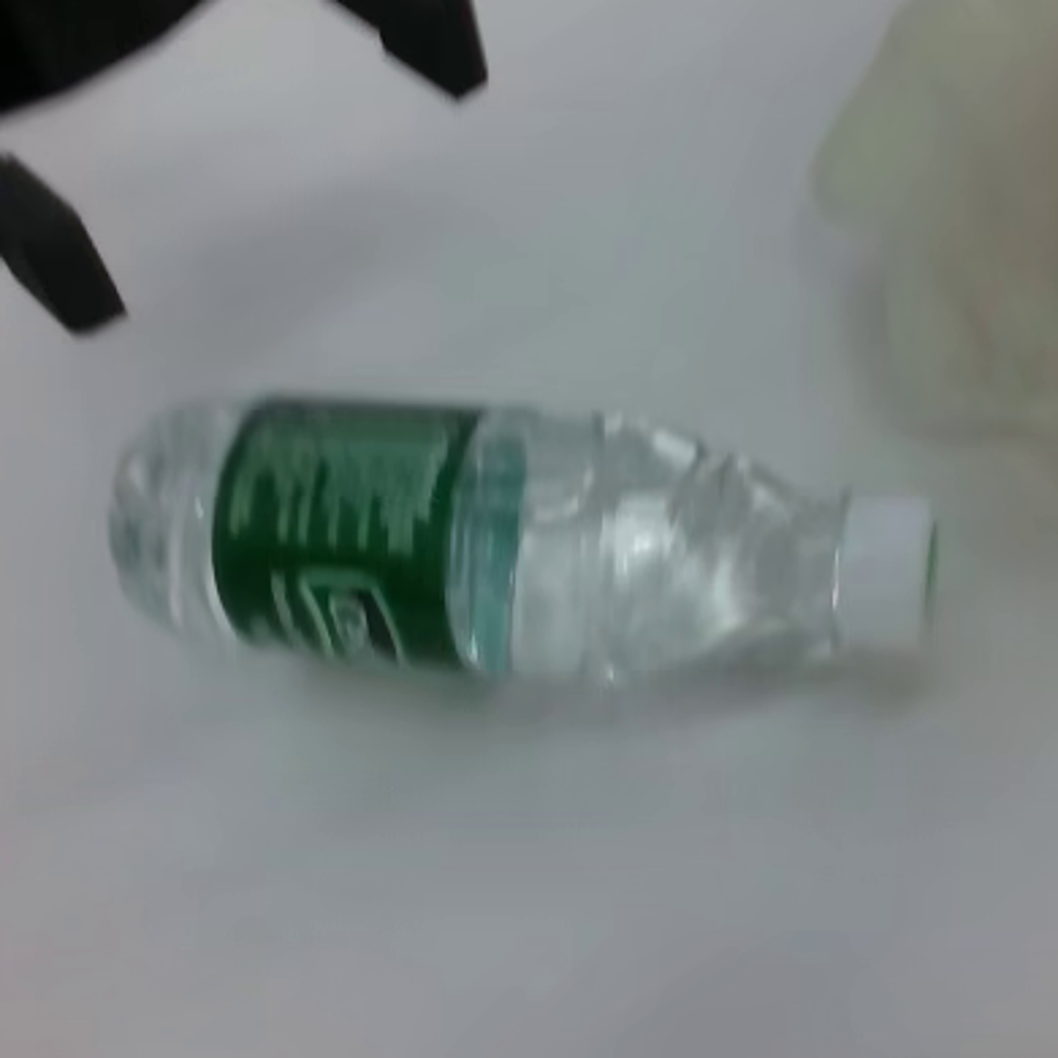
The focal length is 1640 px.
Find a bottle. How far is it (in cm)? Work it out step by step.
Position in the image: (508, 541)
Edge pixels: (109, 523), (930, 565)
Span in pixels = √((930 − 109)² + (565 − 523)²) = 822 px
True span ≈ 17.8 cm
Distance = focal length × true span ÷ span in pixels = 1640 × 17.8 ÷ 822 = 35.5 cm
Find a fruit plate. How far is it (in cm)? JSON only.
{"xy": [953, 158], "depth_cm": 42.3}
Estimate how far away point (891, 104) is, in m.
0.410
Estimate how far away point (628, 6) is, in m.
0.547
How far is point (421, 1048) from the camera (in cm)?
31.8
